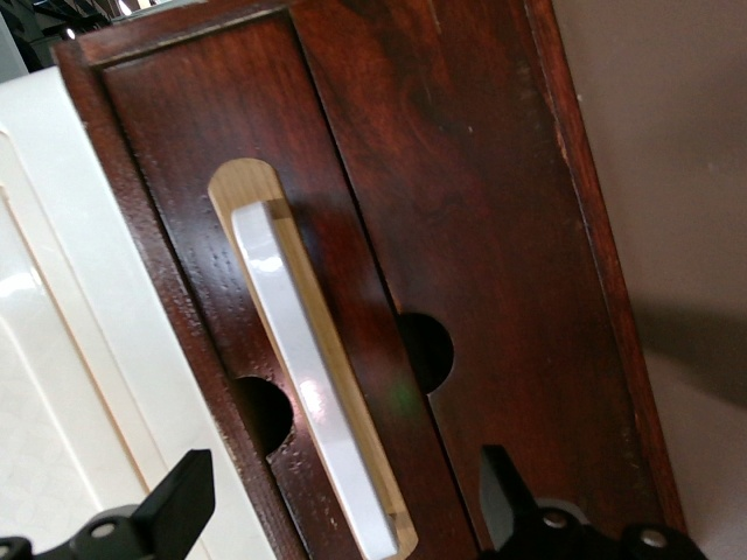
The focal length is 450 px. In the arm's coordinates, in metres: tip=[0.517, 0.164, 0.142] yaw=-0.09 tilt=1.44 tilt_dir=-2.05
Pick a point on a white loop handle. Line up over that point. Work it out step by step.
White loop handle: at (309, 385)
Going straight down, the gripper lands at: (708, 288)
Error right in the image ≈ -0.021 m
Error up in the image ≈ -0.012 m
Image right, in the arm's axes = (cos(yaw), sin(yaw)) = (cos(-0.09), sin(-0.09)) = (0.996, -0.090)
Image up, in the arm's axes = (-sin(yaw), cos(yaw)) = (0.090, 0.996)
Move = error right * image right + error up * image up = -0.021 * (0.996, -0.090) + (-0.012) * (0.090, 0.996) = (-0.022, -0.010) m
Target = tip + move = (0.517, 0.164) + (-0.022, -0.010) = (0.495, 0.154) m
Distance to move = sqrt((-0.022)^2 + (-0.010)^2) = 0.024 m
Already lined up (within 0.02 m)? 0.024 >= 0.02, so no
